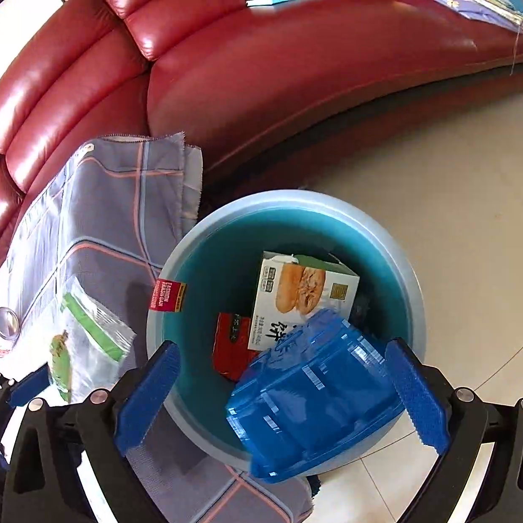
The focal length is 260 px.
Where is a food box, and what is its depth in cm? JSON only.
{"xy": [295, 285], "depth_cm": 23.9}
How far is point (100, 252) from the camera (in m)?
0.229
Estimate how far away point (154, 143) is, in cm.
32.4
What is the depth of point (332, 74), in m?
0.316
